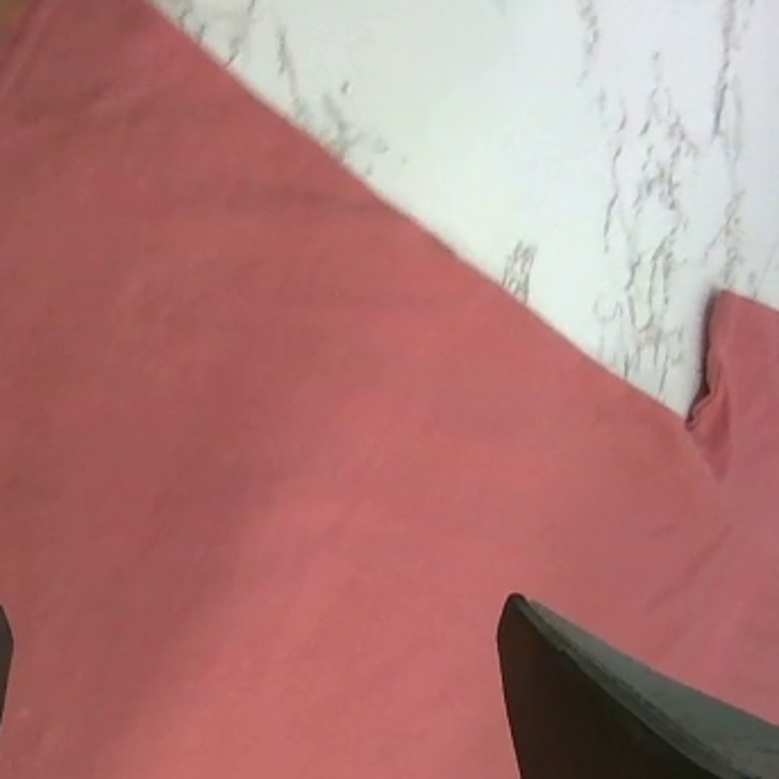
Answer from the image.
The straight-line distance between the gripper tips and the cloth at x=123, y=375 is 6.9 inches.
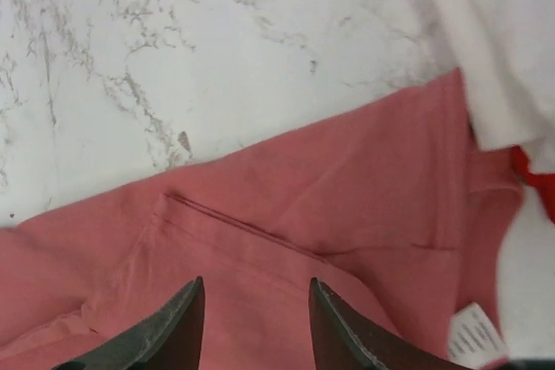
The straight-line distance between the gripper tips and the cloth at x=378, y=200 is 3.3 inches.
